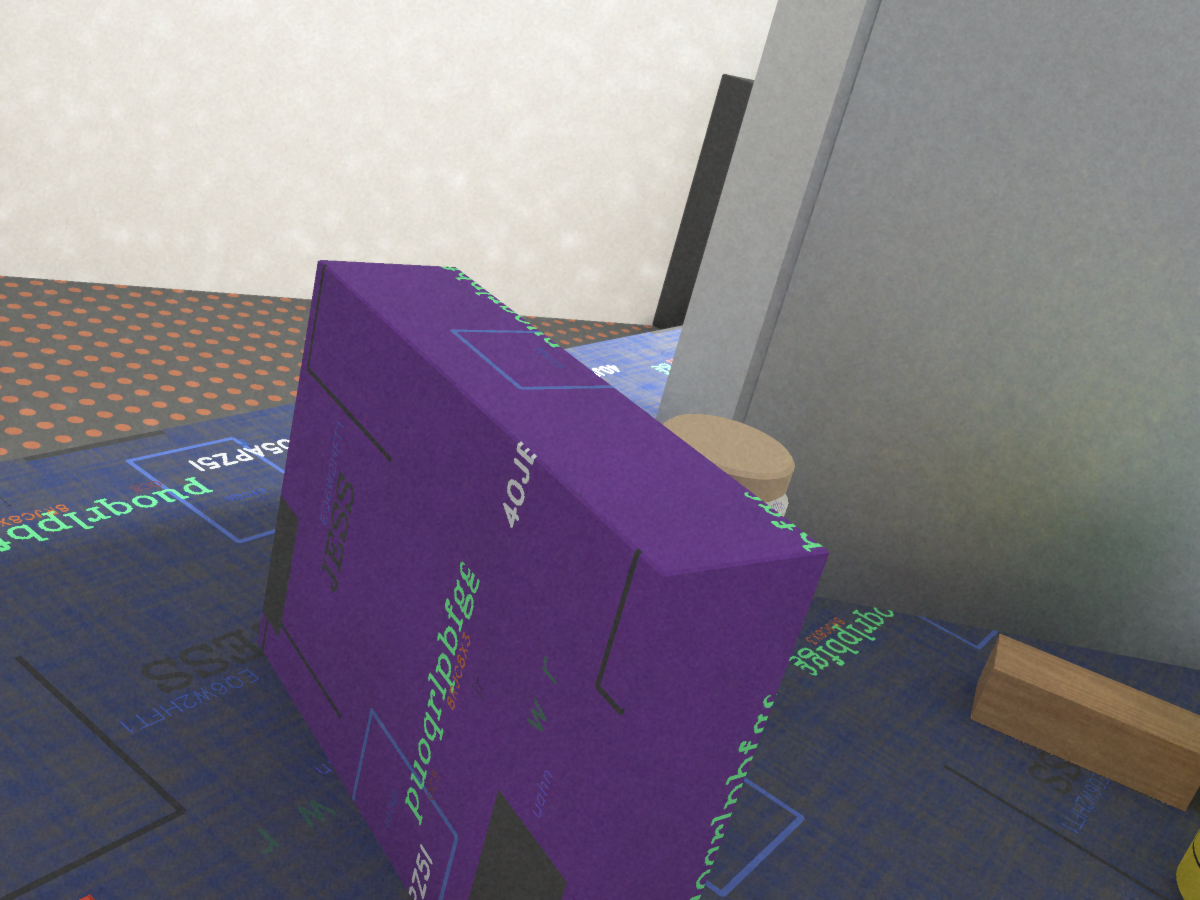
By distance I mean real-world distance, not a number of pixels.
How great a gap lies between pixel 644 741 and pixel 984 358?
1.207 ft

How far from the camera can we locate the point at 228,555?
0.547 m

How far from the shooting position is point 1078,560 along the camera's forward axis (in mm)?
654

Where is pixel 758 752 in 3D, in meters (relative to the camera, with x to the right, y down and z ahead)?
(0.068, 0.131, 0.511)

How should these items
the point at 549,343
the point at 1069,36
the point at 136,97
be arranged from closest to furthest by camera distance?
the point at 549,343 → the point at 1069,36 → the point at 136,97

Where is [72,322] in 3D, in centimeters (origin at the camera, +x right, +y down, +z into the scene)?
(-110.6, -26.7, 248.2)

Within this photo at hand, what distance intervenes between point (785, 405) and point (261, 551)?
268 mm

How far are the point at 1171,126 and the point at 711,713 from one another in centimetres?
40.5

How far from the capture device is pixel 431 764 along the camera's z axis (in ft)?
1.229

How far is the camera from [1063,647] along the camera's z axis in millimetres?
673

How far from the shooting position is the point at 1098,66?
21.37 inches

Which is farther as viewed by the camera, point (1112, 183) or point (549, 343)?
point (1112, 183)

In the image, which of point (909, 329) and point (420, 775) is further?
point (909, 329)

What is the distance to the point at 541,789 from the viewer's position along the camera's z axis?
1.064 ft

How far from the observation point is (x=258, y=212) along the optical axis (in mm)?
2805

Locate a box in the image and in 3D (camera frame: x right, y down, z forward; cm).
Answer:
[518,601], at (-2.3, 4.2, 32.9)

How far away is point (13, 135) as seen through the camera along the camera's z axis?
2.495m

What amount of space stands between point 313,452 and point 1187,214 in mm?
430
